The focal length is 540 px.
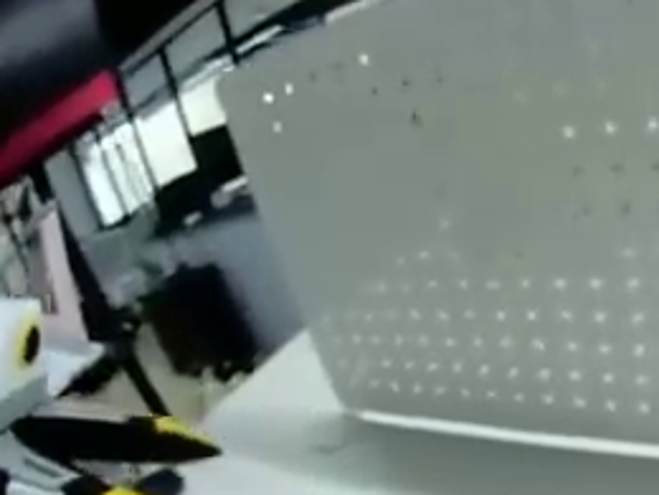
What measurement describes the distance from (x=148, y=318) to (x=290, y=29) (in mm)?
2538

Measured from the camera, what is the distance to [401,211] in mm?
402

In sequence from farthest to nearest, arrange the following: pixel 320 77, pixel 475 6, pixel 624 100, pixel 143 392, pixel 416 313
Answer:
pixel 143 392
pixel 416 313
pixel 320 77
pixel 475 6
pixel 624 100

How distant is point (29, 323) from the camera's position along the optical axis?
0.265 metres

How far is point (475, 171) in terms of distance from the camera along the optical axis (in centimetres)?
34.8

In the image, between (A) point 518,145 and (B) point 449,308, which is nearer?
(A) point 518,145

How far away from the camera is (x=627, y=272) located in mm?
304

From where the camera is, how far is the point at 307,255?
48.8 centimetres

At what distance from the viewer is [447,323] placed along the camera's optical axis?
0.418 metres

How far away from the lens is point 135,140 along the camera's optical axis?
5348 millimetres

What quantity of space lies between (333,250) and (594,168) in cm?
23.4

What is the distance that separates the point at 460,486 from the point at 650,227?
257 mm

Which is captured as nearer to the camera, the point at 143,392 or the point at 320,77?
the point at 320,77

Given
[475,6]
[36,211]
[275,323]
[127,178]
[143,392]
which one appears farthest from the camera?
[127,178]

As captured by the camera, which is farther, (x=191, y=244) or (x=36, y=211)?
(x=191, y=244)

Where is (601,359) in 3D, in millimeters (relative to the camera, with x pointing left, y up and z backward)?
(-192, -75, -340)

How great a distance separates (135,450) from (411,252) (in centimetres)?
24.5

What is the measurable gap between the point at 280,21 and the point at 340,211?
415.1 cm

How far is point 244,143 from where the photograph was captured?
0.479 metres

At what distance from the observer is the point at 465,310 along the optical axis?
0.402 metres

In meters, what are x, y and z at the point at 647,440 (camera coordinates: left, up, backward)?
(-0.240, -0.142, -0.337)

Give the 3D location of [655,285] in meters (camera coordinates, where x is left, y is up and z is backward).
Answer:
(-0.203, -0.017, -0.294)

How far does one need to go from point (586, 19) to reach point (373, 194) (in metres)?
0.204
